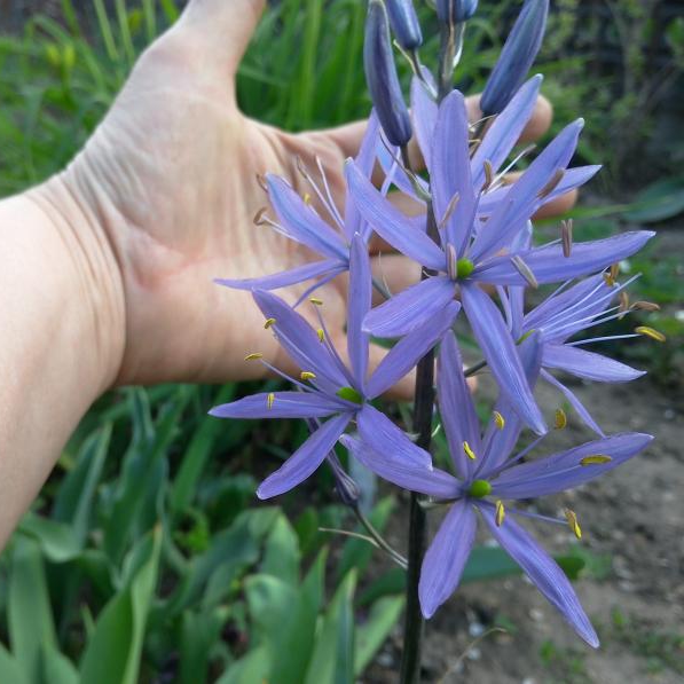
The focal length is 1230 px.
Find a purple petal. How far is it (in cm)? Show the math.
Position in the image: (564, 265)
Edge pixels: (472, 278), (651, 237)
Size in pixels = √((651 - 472)² + (278 - 237)²) = 184 px
Real size ≈ 3.8 cm
Depth = focal length × real size / size in pixels = 1230 × 3.8 / 184 = 25.4 cm
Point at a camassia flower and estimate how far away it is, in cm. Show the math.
Position in the image: (478, 245)
Edge pixels: (440, 108), (543, 431)
Size in pixels = √((543 - 440)² + (431 - 108)²) = 339 px
Real size ≈ 7.0 cm
Depth = focal length × real size / size in pixels = 1230 × 7.0 / 339 = 25.4 cm
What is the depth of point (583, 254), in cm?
25.3
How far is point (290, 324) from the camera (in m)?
0.269
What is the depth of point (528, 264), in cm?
25.7
